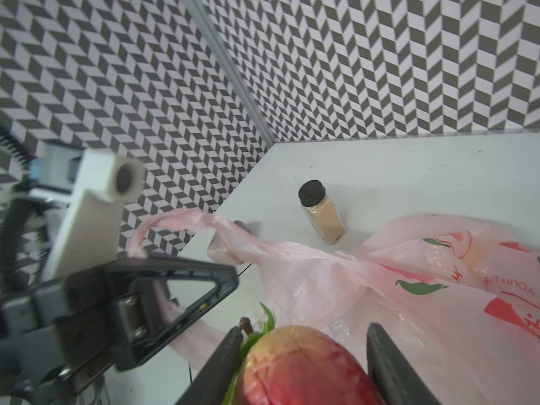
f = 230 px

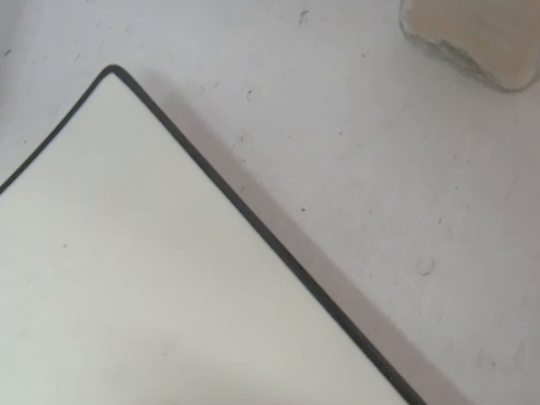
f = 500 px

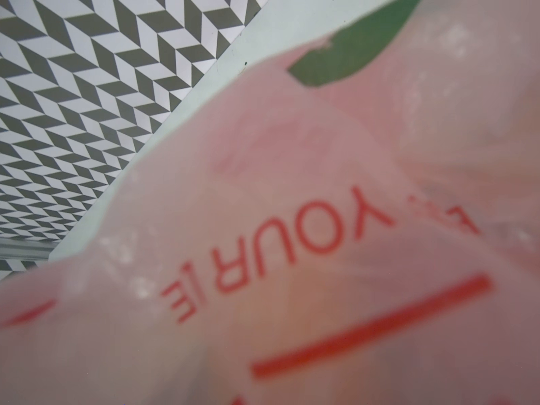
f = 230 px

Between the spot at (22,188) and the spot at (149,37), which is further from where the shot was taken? spot at (22,188)
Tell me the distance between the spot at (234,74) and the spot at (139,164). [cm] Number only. 20.2
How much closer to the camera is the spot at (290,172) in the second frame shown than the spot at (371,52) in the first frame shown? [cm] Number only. 24.8
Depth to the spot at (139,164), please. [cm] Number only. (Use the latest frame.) 35.4
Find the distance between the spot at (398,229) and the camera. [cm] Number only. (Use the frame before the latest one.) 14.6
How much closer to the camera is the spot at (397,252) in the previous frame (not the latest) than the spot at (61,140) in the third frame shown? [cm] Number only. 18.2
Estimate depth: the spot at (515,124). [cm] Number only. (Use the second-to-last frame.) 15.6
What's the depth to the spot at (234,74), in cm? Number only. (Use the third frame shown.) 24.7
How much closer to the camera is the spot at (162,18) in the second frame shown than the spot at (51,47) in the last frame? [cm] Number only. 4.4
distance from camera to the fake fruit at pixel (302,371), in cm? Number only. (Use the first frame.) 7.0
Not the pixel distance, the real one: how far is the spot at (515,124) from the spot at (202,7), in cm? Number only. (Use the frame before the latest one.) 11.0
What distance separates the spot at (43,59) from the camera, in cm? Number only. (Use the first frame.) 50.3
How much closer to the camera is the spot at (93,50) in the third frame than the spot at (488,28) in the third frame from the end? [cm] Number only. 4.5
